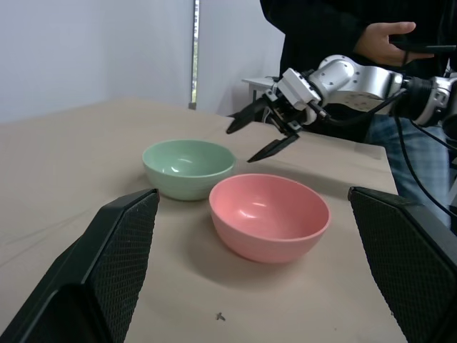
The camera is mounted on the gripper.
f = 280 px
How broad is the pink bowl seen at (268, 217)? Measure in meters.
Around 0.122 m across.
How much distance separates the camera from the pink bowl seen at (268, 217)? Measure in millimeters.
The pink bowl seen at (268, 217) sits about 357 mm away.
